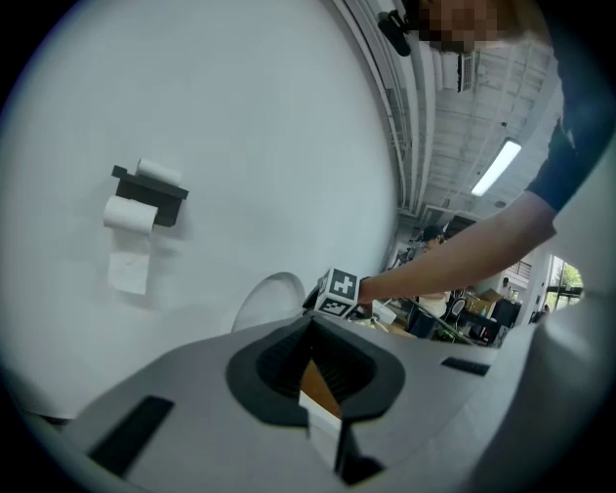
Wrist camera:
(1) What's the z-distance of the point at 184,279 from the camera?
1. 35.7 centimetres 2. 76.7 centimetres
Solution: 1. 35.7 centimetres
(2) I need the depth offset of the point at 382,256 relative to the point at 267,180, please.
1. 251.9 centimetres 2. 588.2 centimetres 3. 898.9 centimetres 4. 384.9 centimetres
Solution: 1. 251.9 centimetres
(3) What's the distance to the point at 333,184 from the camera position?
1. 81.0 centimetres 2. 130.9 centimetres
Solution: 1. 81.0 centimetres
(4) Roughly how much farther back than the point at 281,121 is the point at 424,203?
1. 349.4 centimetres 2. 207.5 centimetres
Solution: 2. 207.5 centimetres
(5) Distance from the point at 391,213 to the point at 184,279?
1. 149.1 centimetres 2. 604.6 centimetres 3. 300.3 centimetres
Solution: 3. 300.3 centimetres
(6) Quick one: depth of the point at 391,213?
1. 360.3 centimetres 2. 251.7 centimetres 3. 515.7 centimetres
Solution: 2. 251.7 centimetres
